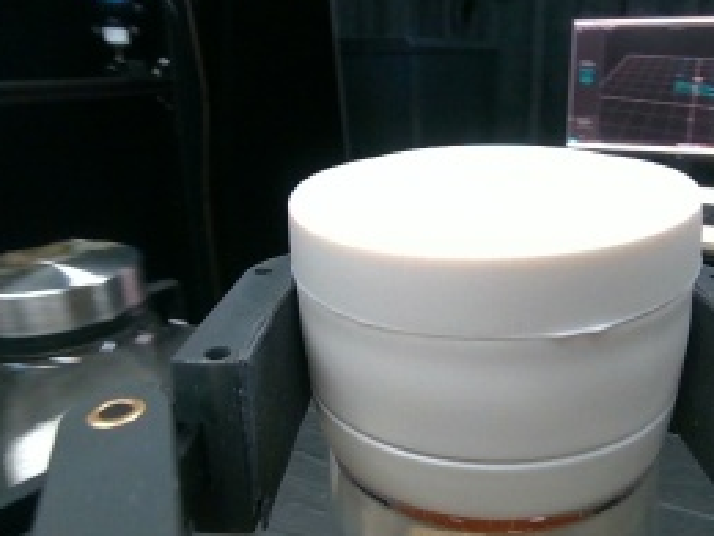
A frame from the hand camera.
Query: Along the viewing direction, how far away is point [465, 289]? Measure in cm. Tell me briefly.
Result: Maybe 6.5 cm.
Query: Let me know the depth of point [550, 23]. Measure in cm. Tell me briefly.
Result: Looks like 173.1 cm.
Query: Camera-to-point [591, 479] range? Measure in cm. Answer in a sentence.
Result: The depth is 7.3 cm.
